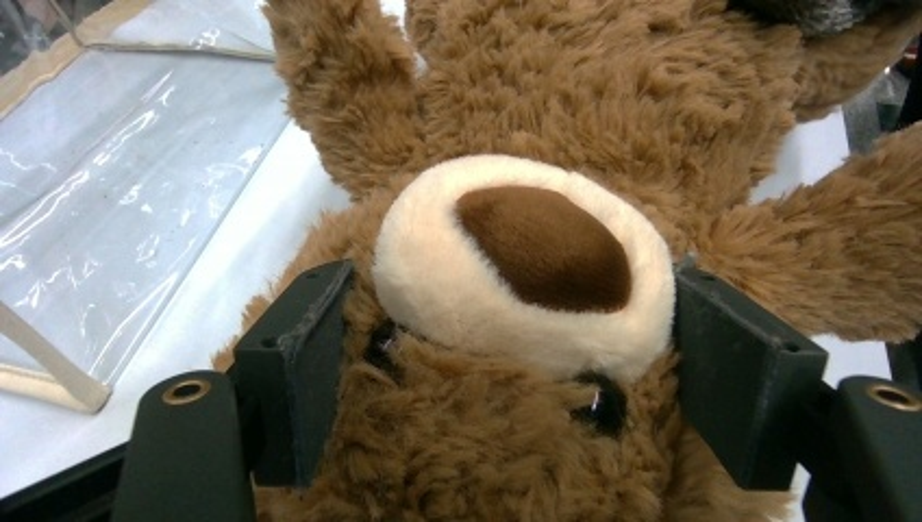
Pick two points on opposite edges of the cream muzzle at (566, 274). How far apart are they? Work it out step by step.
True span: about 5.6 cm
Endpoints: (384, 225), (673, 304)
Span in the image = sqrt((673 - 384)^2 + (304 - 225)^2) = 300 px
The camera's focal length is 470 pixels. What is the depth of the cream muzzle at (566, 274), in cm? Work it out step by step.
Depth = focal length * true span / span in the image = 470 * 5.6 / 300 = 8.8 cm
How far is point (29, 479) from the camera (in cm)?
18.0
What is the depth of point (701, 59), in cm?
14.9
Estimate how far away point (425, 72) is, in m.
0.166
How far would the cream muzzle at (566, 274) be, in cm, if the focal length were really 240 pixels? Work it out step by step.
Depth = focal length * true span / span in the image = 240 * 5.6 / 300 = 4.5 cm
